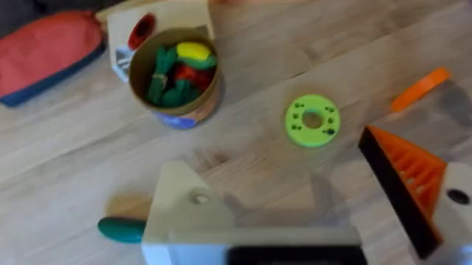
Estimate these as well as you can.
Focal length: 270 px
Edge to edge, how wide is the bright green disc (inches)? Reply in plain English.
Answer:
My estimate is 3.6 inches.
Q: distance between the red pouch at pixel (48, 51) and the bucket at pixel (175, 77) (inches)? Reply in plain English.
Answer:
Approximately 9.4 inches.
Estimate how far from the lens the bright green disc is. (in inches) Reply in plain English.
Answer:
Somewhere near 18.9 inches.
